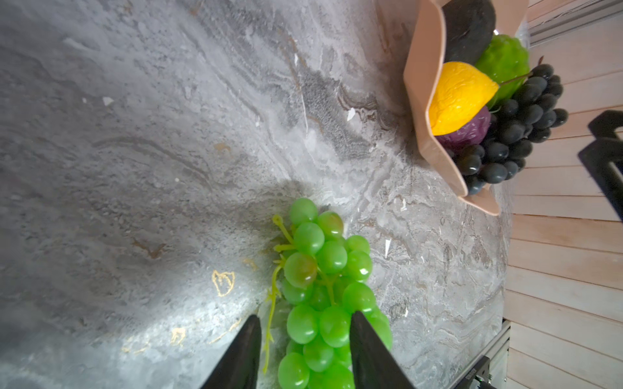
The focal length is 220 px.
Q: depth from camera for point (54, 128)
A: 8.9 cm
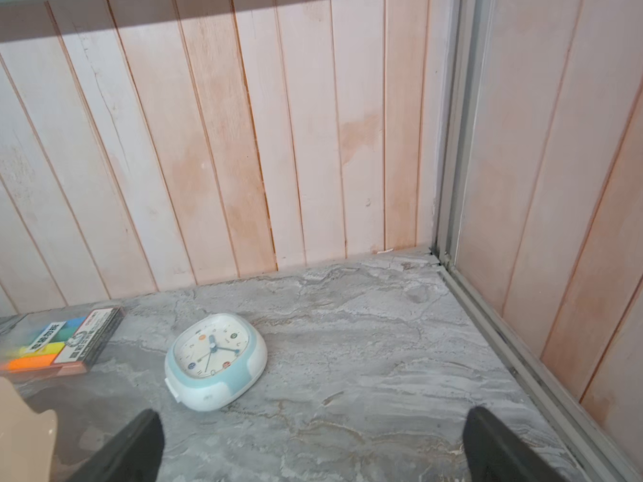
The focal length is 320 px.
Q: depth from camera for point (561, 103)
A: 32.0 cm
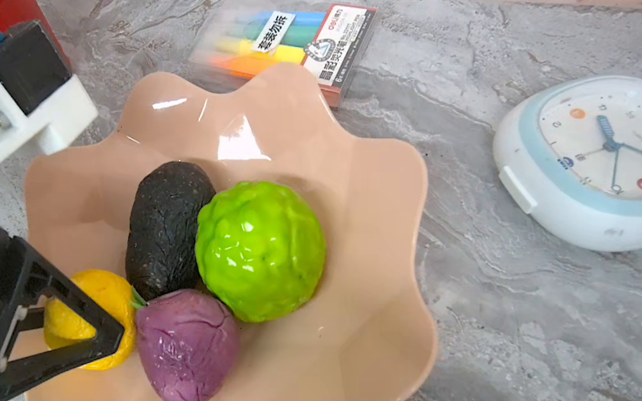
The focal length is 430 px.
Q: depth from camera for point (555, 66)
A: 38.2 cm
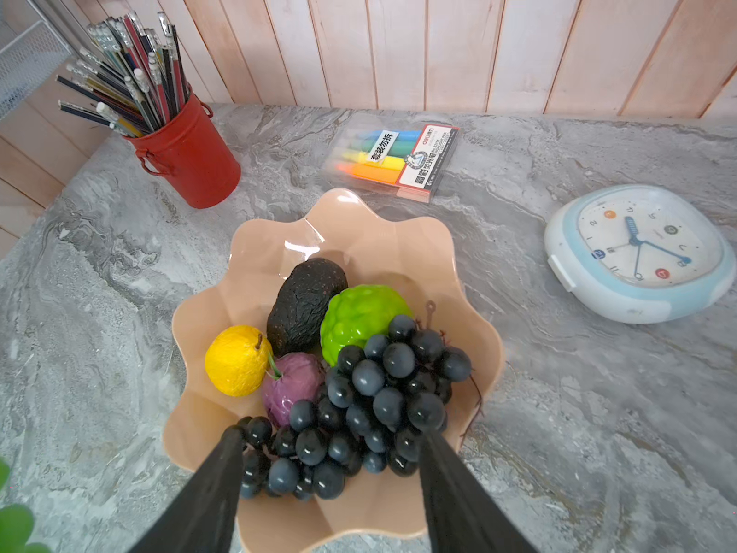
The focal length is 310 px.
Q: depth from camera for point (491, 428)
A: 24.6 cm
